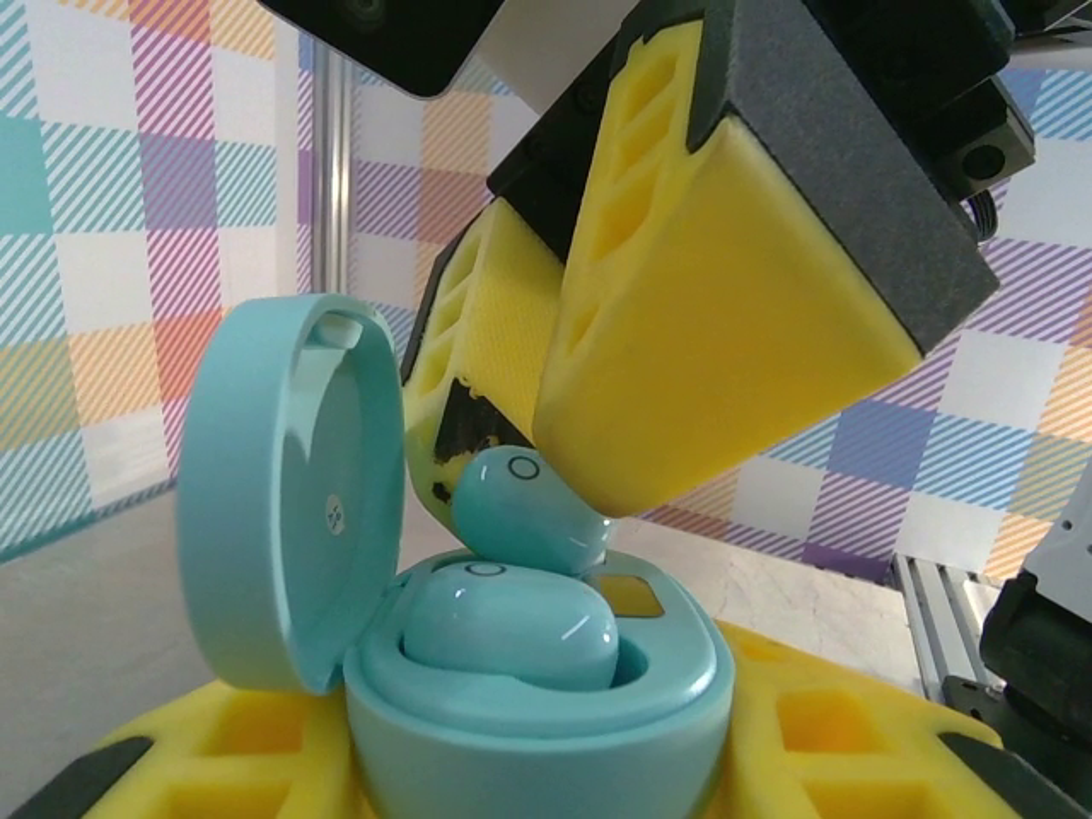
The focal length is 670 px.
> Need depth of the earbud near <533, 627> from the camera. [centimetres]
5.9 centimetres.
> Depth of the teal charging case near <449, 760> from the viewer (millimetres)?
51 millimetres.
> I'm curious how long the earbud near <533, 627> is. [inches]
0.8 inches.
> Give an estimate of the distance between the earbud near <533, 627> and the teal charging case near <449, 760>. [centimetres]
1.3 centimetres.
